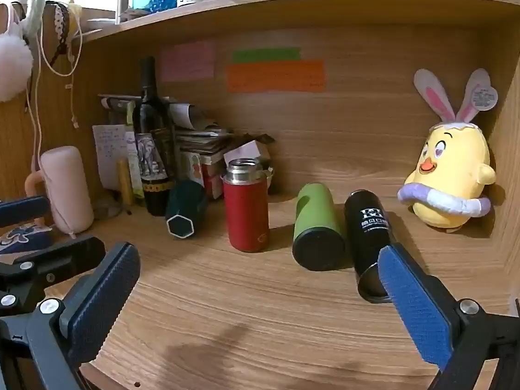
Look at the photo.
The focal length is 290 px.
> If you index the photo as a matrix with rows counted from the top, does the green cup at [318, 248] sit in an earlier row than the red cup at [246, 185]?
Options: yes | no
no
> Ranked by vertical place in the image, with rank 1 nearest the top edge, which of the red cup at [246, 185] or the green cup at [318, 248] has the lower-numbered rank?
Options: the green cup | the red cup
the red cup
